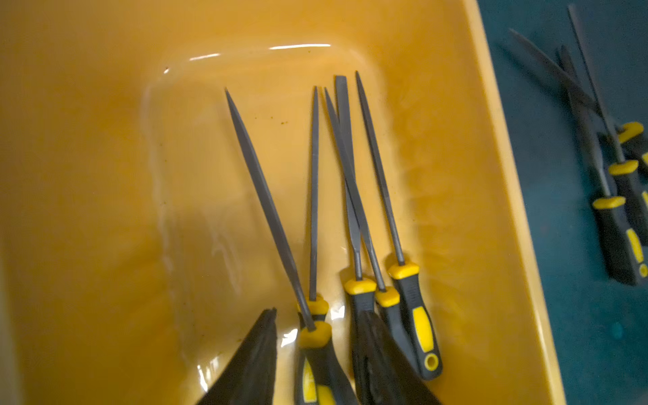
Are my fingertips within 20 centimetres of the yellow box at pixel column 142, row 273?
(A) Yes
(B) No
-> (A) Yes
